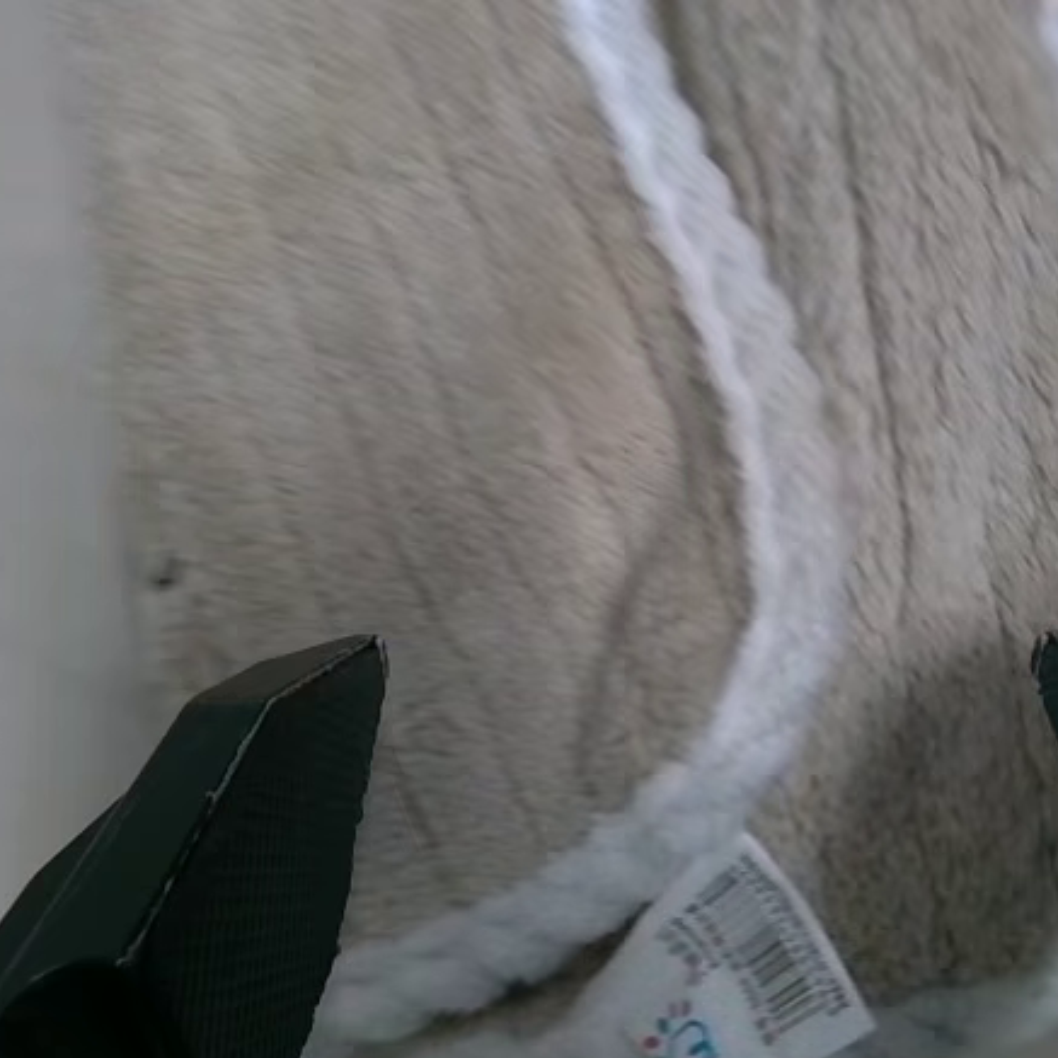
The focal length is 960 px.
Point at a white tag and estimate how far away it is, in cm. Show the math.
Position in the image: (729, 991)
Edge pixels: (632, 1040), (817, 925)
Apparent span = sqrt((817 - 632)**2 + (1040 - 925)**2) = 218 px
Real span ~ 2.2 cm
Depth = focal length * real span / apparent span = 960 * 2.2 / 218 = 9.7 cm
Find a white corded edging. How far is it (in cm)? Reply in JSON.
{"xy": [466, 957], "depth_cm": 9.7}
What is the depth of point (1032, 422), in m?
0.103
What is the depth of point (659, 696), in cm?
9.9
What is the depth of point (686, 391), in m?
0.108
